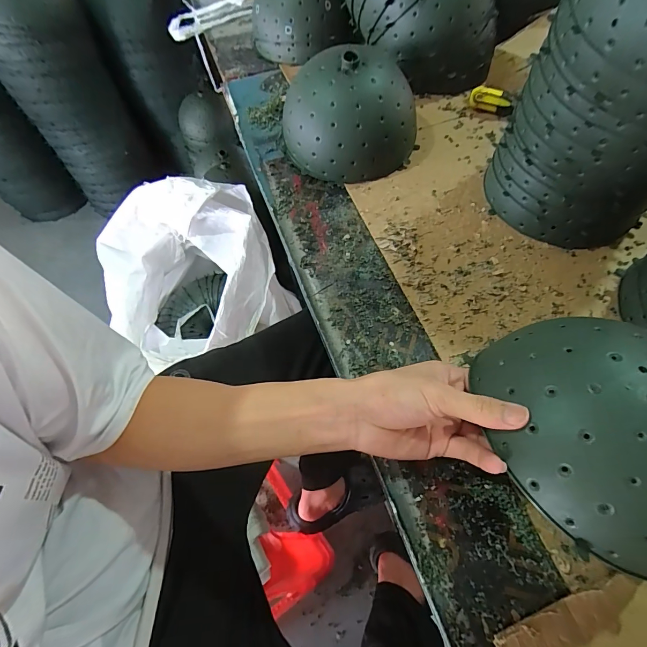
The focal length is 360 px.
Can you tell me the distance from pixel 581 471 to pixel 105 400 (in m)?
0.362

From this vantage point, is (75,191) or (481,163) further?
(75,191)

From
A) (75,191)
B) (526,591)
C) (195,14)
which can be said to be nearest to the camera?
(526,591)

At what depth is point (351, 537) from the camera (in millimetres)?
965

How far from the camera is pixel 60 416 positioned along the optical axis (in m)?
0.288

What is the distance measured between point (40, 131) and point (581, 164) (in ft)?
6.026

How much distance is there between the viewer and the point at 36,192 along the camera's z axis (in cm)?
170.2

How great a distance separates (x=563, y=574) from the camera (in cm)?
29.5

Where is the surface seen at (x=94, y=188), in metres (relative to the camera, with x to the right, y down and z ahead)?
(-0.971, -0.568, 1.632)

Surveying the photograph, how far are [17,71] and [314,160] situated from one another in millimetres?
1386

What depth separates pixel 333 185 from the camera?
1.862ft

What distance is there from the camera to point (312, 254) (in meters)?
0.501

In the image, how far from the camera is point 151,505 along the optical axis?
395 mm

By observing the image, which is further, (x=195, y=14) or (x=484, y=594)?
(x=195, y=14)

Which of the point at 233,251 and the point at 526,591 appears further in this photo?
the point at 233,251

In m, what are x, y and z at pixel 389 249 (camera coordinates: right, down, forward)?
(0.090, -0.098, 0.490)

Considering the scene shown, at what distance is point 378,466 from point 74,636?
29.9 cm

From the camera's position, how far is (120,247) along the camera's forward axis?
1117mm

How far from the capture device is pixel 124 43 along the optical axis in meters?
1.426

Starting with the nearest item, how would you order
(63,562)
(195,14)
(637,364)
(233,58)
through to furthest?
1. (637,364)
2. (63,562)
3. (233,58)
4. (195,14)

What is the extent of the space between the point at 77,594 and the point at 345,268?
0.433 metres

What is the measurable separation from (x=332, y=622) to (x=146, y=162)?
184.1 cm

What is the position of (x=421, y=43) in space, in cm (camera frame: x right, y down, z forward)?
(15.9, -44.5, 59.2)
